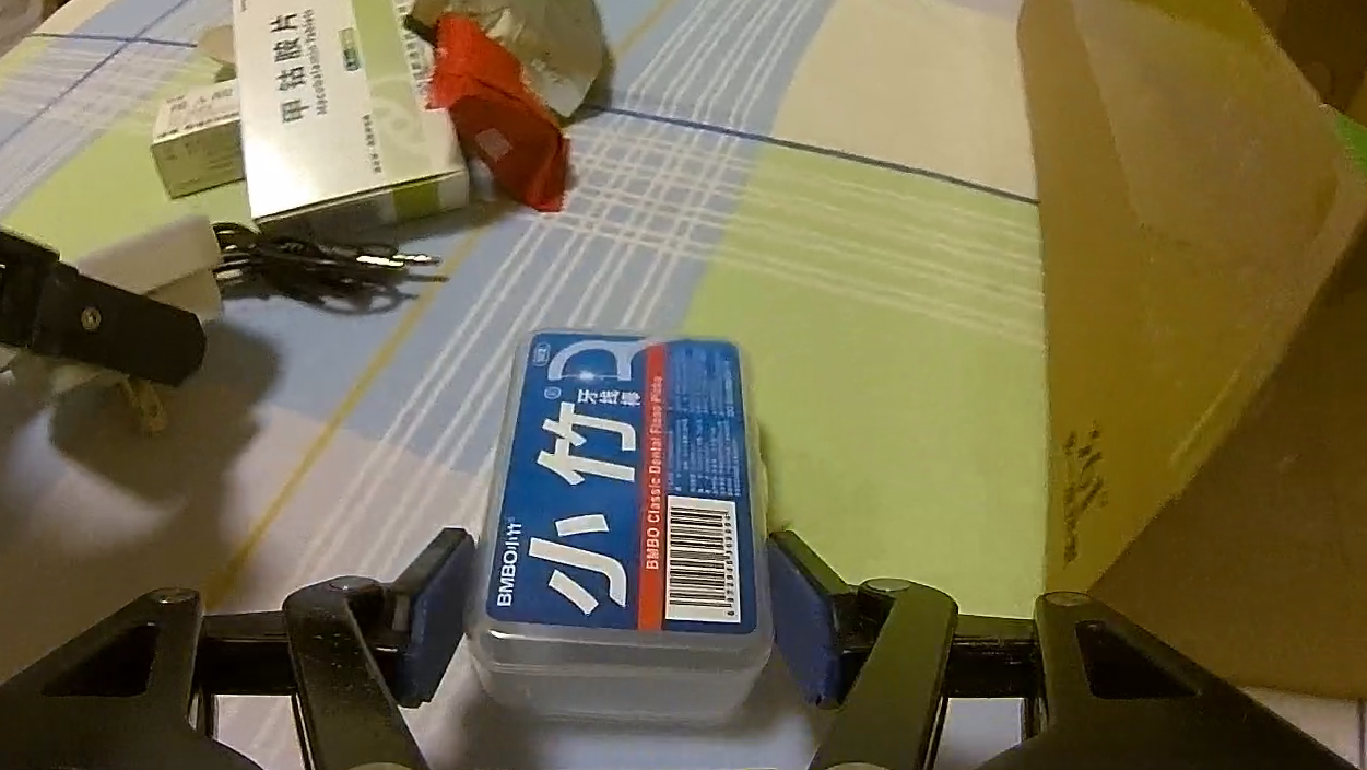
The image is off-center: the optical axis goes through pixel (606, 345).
What is the position of the blue label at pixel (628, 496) expressed in the camera frame? Axes: x right, y down, z forward. Answer in cm.
0.2, 2.3, 13.1
